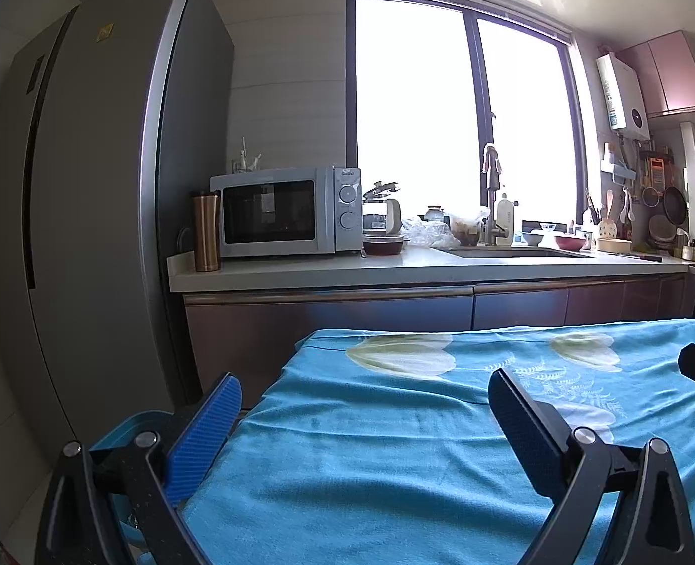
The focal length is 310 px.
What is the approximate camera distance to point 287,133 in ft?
3.696

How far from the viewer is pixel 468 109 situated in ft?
4.132

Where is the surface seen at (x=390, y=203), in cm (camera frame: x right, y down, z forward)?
(15.0, -27.9, 106.1)

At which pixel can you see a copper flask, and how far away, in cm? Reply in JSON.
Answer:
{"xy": [206, 230], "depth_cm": 68.5}

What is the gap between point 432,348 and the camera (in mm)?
436

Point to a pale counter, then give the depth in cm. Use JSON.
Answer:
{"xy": [311, 268], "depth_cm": 69.9}

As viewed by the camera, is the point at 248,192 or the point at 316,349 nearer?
the point at 316,349

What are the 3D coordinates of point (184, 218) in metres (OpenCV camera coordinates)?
(-0.458, -0.180, 0.766)

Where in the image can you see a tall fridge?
[86,213]

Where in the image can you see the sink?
[510, 252]

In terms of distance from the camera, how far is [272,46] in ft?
3.376

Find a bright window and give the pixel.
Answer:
(410, 113)

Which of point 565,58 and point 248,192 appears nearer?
point 248,192

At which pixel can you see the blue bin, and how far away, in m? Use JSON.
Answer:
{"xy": [124, 428], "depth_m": 0.302}

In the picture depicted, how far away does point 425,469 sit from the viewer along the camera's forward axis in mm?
209

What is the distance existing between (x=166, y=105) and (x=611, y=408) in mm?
1016

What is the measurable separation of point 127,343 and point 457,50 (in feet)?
6.000

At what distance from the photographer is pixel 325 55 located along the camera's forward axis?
1069 mm

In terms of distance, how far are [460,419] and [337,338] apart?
25.1 centimetres

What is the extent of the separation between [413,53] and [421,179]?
68.3 centimetres

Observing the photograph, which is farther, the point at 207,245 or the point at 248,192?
the point at 248,192

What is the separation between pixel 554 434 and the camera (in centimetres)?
6.4

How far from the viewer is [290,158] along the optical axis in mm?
1147
